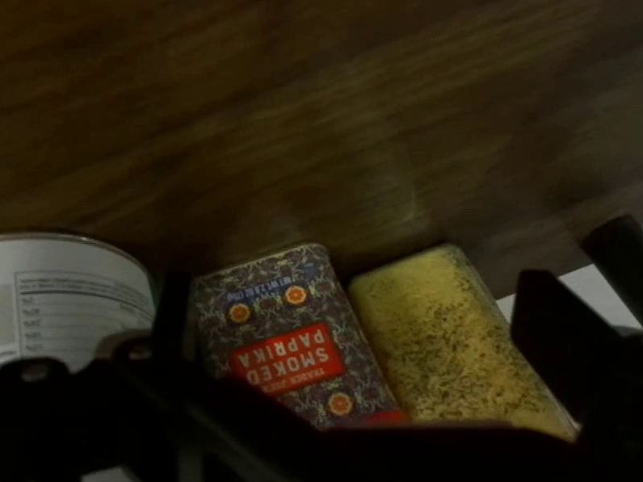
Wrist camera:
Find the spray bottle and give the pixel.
No spray bottle in view
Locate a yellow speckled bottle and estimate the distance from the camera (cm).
(447, 345), 24.9 cm
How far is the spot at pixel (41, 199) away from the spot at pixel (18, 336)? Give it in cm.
4.2
